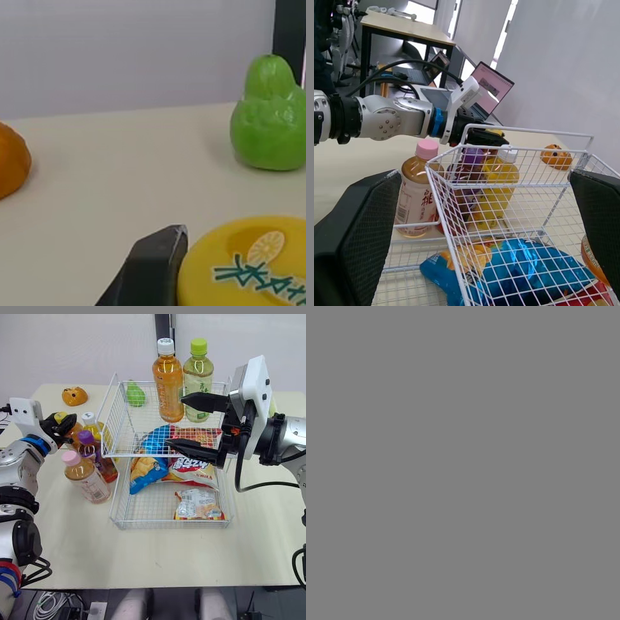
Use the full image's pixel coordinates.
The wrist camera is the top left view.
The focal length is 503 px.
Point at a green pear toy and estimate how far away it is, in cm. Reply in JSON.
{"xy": [277, 118], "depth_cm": 37.2}
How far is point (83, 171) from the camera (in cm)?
39.5
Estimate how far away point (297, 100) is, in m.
0.378
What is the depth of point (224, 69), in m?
0.631
